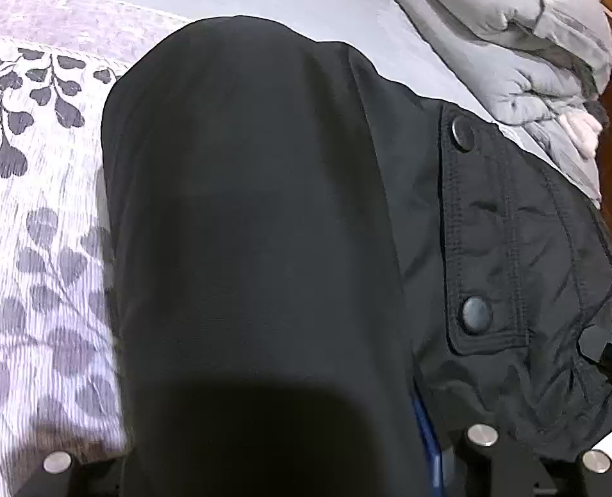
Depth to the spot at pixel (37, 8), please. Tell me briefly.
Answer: About 27.0cm.
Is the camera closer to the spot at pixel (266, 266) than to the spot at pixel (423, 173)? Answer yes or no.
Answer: Yes.
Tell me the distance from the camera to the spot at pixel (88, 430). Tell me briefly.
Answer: 14.1cm.
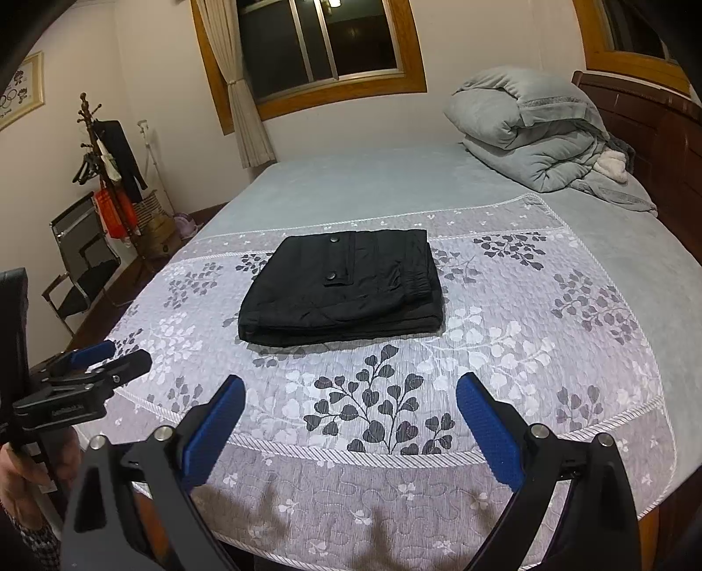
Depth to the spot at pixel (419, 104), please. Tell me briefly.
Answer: About 158.6cm.
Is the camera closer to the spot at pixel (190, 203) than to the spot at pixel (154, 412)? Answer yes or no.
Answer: No.
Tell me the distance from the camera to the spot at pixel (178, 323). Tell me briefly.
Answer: 52.1cm.
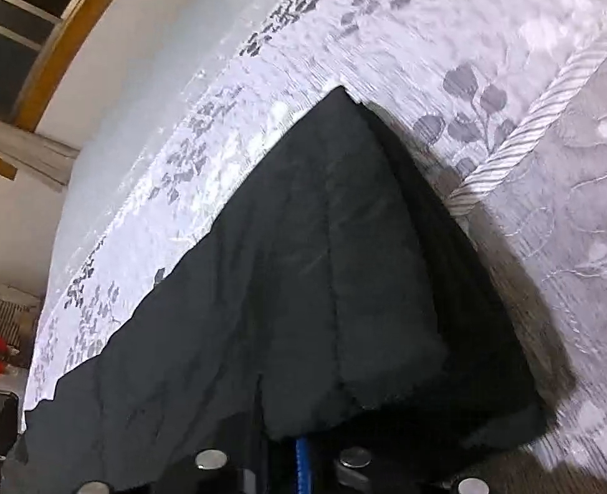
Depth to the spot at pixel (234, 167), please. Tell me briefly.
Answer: About 33.3cm.
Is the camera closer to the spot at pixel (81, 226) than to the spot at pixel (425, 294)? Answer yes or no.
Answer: No.
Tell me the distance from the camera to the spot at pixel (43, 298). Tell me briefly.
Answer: 257.2cm.
